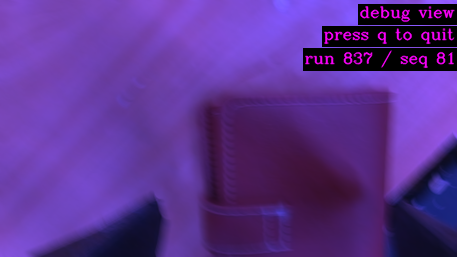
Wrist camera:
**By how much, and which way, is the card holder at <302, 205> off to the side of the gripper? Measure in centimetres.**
right by 1.0 cm

